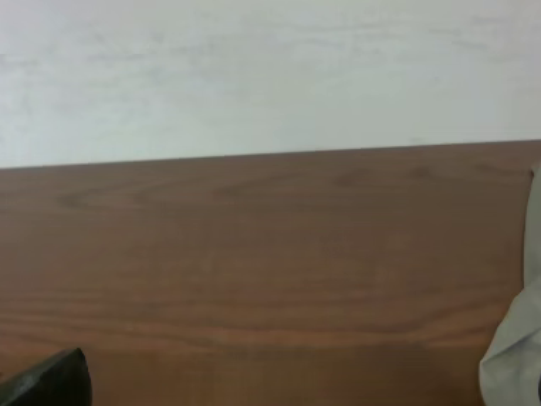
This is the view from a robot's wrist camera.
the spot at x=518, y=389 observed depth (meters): 0.243
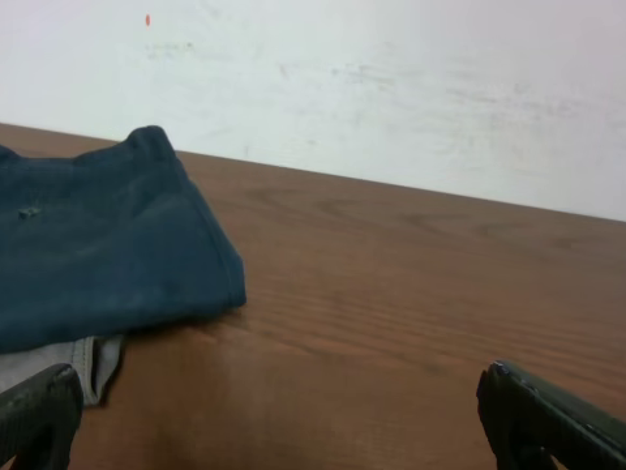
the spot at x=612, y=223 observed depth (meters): 0.655
